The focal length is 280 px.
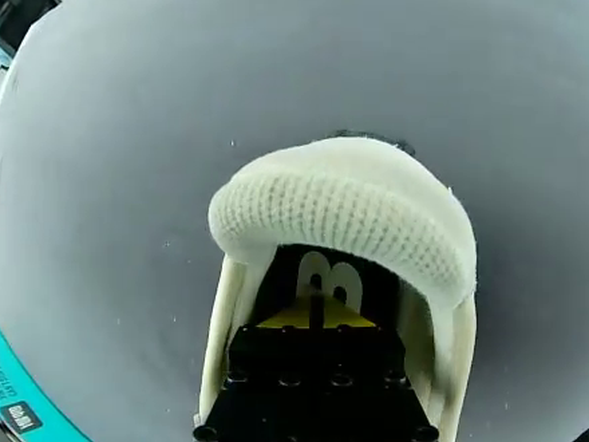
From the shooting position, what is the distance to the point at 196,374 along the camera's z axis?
0.17 m

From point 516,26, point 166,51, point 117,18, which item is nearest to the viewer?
point 516,26

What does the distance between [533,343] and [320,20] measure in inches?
10.36

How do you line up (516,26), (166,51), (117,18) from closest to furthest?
(516,26) < (166,51) < (117,18)

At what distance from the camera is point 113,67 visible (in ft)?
0.68

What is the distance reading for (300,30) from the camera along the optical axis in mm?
165

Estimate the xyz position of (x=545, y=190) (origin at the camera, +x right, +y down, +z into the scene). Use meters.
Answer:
(0.154, -0.013, 0.123)

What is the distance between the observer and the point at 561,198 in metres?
0.12

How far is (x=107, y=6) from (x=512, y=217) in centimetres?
49.0

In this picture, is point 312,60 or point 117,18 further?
point 117,18

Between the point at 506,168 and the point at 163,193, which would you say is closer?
the point at 506,168

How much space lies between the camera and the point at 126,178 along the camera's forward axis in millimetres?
188

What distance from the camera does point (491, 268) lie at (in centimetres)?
13.0

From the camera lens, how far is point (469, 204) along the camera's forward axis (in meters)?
0.14

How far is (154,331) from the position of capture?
0.17 metres

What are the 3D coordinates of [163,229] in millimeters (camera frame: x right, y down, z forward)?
(-88, 8, 176)

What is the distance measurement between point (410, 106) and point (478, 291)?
4.52 inches

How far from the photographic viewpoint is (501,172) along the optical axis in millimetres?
131

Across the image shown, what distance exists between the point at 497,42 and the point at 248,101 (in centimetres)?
18.5

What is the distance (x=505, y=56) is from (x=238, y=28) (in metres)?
0.20

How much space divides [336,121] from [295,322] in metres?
0.11

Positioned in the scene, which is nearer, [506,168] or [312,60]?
[506,168]

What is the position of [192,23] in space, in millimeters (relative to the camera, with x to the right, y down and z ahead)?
(-93, -166, 189)
